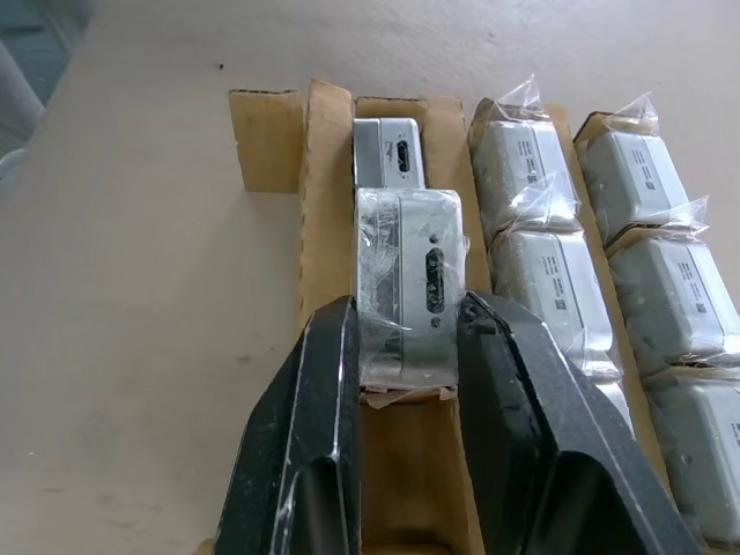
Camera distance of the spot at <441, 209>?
around 10.7 centimeters
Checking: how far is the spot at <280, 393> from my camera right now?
around 6.7 centimeters
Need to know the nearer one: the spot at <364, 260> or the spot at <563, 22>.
the spot at <364, 260>
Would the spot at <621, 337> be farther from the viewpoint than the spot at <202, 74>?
no
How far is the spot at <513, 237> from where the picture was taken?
around 14.3 centimeters
